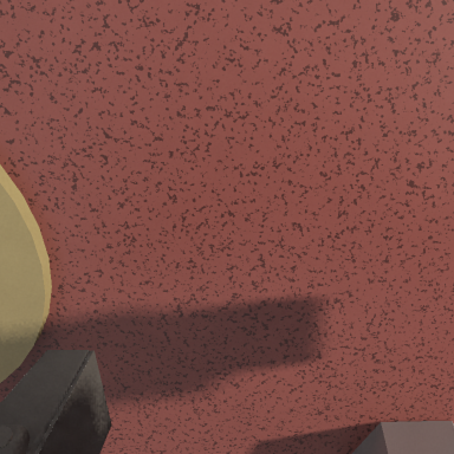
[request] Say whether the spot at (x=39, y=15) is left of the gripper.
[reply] yes
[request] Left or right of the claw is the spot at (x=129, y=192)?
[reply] left
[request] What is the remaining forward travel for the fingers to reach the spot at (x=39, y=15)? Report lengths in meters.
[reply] 0.029 meters
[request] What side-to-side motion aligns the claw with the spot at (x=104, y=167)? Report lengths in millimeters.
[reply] 53 millimeters to the left
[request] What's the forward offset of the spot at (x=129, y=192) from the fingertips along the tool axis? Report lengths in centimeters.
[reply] 3.0 centimeters
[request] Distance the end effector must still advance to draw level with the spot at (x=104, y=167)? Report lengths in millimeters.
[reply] 29 millimeters
